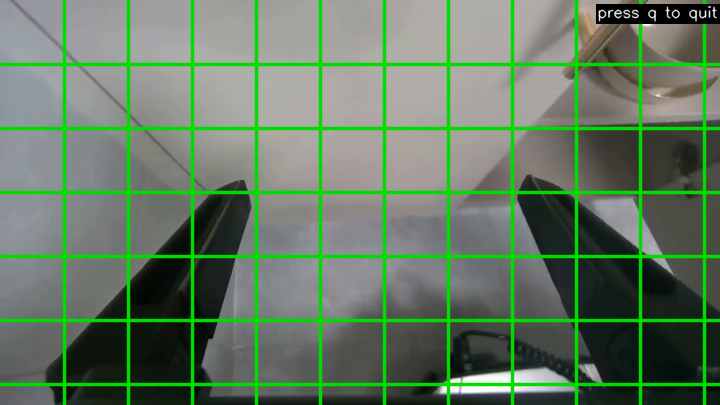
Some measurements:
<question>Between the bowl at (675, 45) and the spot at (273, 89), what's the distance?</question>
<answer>About 51.6 centimetres, straight-line.</answer>
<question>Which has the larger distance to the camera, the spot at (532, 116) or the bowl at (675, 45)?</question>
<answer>The bowl at (675, 45) is farther.</answer>
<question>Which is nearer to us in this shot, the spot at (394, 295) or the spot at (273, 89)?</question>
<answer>Pretty sure it's the spot at (273, 89).</answer>
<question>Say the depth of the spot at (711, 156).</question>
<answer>About 56.2 centimetres from the camera.</answer>
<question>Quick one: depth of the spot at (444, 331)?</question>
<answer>About 72.3 centimetres from the camera.</answer>
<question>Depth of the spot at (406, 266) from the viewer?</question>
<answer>The depth is 75.9 centimetres.</answer>
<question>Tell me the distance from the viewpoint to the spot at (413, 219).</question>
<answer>The spot at (413, 219) sits about 79.5 centimetres away.</answer>
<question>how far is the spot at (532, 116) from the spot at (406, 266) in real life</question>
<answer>That's roughly 44.9 centimetres.</answer>
